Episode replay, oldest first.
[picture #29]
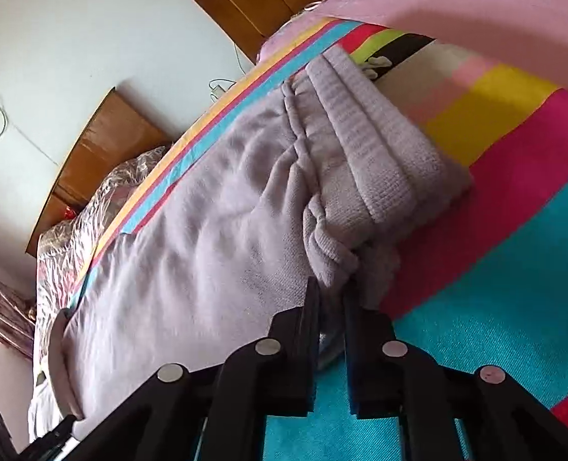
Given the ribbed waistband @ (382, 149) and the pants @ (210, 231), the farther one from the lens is the pants.
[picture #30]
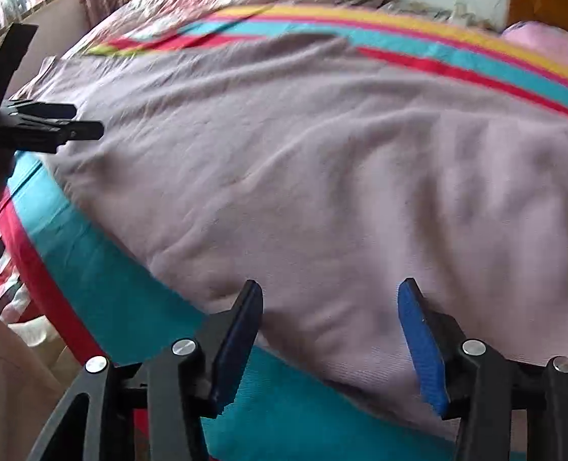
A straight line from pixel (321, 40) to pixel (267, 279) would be 26.8 centimeters long.
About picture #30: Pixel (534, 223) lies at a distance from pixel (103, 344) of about 24.7 centimeters.
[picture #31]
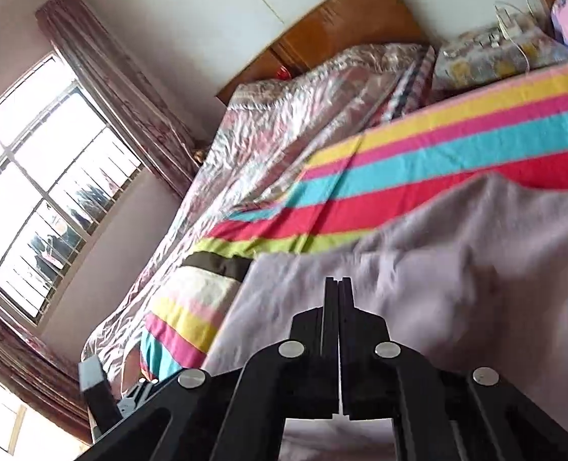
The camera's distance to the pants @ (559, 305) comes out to 14.1 centimeters.
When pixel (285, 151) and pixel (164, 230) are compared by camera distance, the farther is pixel (164, 230).
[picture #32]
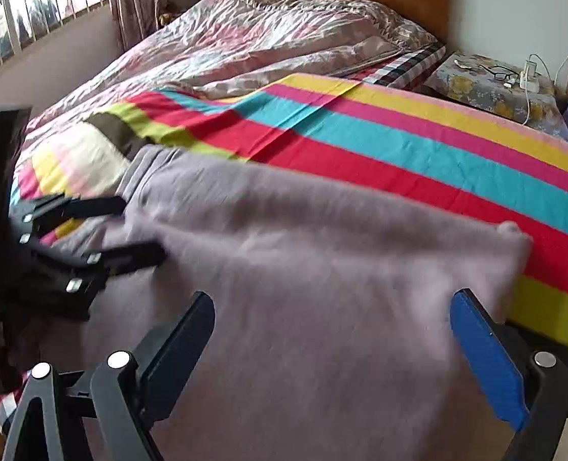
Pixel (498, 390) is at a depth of 6.4 centimeters.
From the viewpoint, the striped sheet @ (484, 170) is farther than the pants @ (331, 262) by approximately 8.4 centimeters.
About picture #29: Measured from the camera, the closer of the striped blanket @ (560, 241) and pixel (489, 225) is the striped blanket @ (560, 241).
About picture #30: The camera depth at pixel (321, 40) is 28.8 centimeters.
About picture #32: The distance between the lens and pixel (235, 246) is 18.9 centimeters.
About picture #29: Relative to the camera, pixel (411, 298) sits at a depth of 12.3 centimeters.
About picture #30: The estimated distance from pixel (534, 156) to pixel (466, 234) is 8.4 centimeters.
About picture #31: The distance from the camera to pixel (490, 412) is 5.0 centimeters.
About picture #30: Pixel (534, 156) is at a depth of 14.7 centimeters.
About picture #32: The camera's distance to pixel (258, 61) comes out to 91.2 centimeters.
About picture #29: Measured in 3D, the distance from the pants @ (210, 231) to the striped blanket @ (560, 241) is 20.6 centimeters.
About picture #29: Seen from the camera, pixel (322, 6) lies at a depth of 95.8 centimeters.
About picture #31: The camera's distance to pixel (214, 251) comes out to 63.1 centimeters.
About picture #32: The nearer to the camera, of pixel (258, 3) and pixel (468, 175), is pixel (468, 175).
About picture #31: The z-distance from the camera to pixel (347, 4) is 122.2 centimeters.
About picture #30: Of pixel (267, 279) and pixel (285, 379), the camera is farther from pixel (267, 279).
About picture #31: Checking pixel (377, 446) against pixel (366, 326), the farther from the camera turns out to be pixel (377, 446).
